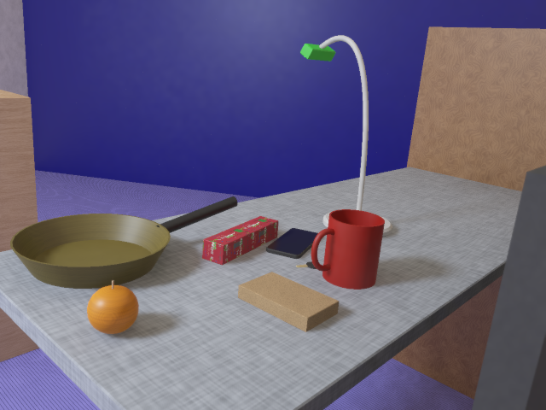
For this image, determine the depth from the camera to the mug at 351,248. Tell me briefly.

76 cm or so.

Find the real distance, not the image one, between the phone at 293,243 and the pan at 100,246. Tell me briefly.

Best guess: 35 cm.

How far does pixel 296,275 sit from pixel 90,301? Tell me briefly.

Just about 34 cm.

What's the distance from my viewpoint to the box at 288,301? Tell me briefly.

Estimated at 68 cm.

